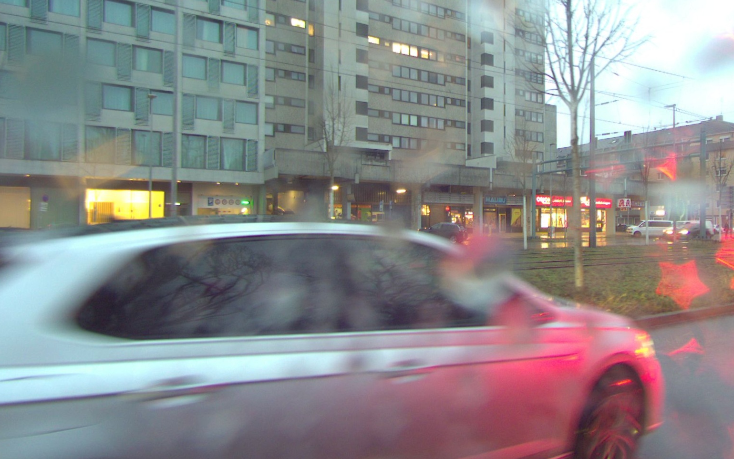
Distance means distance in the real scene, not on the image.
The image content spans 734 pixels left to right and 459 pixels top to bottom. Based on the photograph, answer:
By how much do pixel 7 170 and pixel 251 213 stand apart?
50.5 ft

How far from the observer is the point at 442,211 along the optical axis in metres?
52.1

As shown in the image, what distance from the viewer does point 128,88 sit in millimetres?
33310

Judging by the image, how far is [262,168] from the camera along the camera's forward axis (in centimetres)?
3711

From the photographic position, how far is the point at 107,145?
1302 inches

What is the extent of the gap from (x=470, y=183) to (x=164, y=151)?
2885 centimetres

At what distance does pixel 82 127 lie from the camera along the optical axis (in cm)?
3208

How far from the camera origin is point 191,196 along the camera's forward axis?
3717 cm

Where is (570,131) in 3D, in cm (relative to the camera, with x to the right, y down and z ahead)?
(346, -160, 770)

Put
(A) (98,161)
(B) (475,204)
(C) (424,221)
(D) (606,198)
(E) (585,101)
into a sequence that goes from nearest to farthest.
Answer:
(E) (585,101) < (A) (98,161) < (B) (475,204) < (C) (424,221) < (D) (606,198)

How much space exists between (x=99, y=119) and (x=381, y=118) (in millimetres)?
30294

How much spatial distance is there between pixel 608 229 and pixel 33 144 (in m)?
58.1

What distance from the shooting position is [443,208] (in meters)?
52.1

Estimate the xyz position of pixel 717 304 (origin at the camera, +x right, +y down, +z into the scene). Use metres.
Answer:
(5.53, 1.14, 7.05)

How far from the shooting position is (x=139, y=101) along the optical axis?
33549 millimetres

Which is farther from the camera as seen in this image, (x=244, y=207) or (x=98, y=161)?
(x=244, y=207)

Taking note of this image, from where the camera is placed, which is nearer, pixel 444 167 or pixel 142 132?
pixel 142 132

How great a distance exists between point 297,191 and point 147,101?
827 inches

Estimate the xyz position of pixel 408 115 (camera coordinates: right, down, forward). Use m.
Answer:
(5.06, -13.41, 56.63)

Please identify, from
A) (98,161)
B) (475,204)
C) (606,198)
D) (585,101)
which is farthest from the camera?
(606,198)

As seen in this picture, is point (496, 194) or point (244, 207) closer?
point (244, 207)

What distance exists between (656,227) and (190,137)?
48.2 meters

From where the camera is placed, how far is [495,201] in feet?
182
